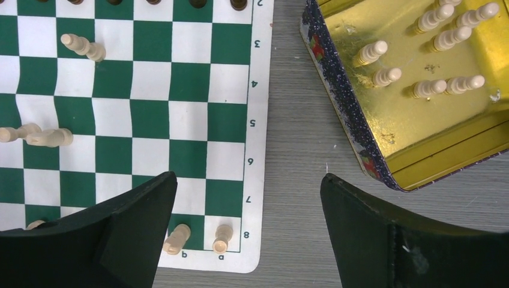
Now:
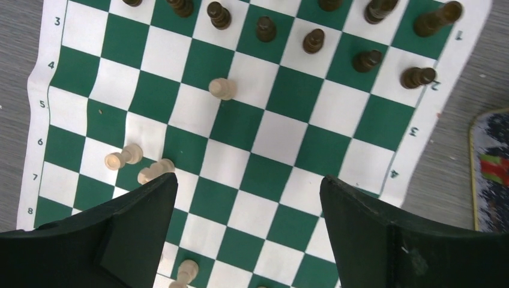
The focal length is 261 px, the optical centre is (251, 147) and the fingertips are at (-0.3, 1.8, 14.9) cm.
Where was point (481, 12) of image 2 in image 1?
out of view
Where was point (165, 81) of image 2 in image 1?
[44, 60]
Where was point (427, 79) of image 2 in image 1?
out of view
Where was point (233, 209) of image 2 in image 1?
[132, 157]
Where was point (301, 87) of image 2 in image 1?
[155, 33]
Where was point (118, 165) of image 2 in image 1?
[8, 138]
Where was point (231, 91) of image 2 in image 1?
[101, 52]
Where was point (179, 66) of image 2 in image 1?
[51, 44]
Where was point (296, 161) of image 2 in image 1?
[170, 95]
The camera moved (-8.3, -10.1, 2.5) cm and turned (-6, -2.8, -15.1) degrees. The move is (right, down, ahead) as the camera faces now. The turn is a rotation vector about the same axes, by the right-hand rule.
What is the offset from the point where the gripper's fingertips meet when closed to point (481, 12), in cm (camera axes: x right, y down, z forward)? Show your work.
Match in image 1: out of view, so can't triangulate
Estimated depth: about 18.2 cm
Right of the camera: about 16.3 cm
Down from the camera: about -9.5 cm
Offset = (right, down, depth) - fingertips = (16.3, -9.5, 18.2) - (-0.3, 1.8, 14.9) = (16.6, -11.3, 3.3) cm
Would the fingertips close on that exact spot? no
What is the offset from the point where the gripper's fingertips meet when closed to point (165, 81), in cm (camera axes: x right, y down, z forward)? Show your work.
Match in image 1: (44, 60)
Lens distortion: small
Without the rotation = (44, 60) rotated by (6, 2.8, 15.1) degrees = (87, -19)
Parallax in y = -19 - 81 = -100 px
Pixels from centre = -19 - 147 = -166 px
Depth = (focal length * move down - pixels from centre * move ahead) / parallax = (261 * (-10.1) - (-166) * 2.5) / (-100) = (-2636.1 - (-415)) / (-100) = -2221.1 / (-100) = 22.2 cm
Right of the camera = (x - centre x) * depth / focal length = (165 - 251) * 22.2 / 261 = -7.3 cm
Down from the camera = (y - centre y) * depth / focal length = (81 - 147) * 22.2 / 261 = -5.6 cm
Offset = (right, down, depth) - fingertips = (-7.3, -5.6, 22.2) - (-0.3, 1.8, 14.9) = (-7.0, -7.4, 7.3) cm
Would the fingertips close on that exact spot? no
